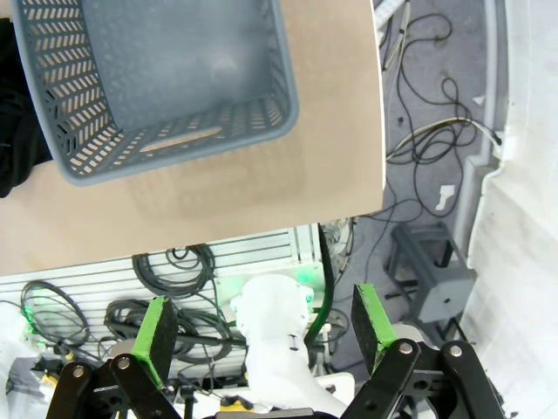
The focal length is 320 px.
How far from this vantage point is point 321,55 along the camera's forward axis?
0.321m

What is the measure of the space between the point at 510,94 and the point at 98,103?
1.534 meters

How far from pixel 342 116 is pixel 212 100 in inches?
6.03

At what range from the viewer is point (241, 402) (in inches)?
32.30

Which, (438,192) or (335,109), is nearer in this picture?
(335,109)

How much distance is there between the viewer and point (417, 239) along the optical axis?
1514mm

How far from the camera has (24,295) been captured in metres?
0.662

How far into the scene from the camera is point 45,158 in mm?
350

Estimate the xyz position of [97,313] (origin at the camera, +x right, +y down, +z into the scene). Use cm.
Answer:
(-48.2, 25.3, 71.8)

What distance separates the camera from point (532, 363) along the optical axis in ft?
3.380

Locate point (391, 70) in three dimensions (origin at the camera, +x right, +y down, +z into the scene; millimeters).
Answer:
(456, -602, 1142)

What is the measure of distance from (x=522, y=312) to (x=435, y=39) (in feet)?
4.237

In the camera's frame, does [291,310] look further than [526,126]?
No

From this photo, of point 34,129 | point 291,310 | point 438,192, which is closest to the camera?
point 34,129

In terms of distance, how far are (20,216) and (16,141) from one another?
0.162m

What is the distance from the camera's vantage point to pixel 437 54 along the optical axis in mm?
1098

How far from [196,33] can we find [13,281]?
0.831 metres

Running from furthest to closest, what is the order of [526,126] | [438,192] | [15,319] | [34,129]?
[438,192] → [526,126] → [15,319] → [34,129]

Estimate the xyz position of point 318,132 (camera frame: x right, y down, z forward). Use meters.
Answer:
(0.047, -0.103, 0.370)

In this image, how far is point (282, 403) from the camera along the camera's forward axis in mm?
453

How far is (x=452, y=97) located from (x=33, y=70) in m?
1.468

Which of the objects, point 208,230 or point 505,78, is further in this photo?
point 505,78

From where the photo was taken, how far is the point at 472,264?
1.540 meters
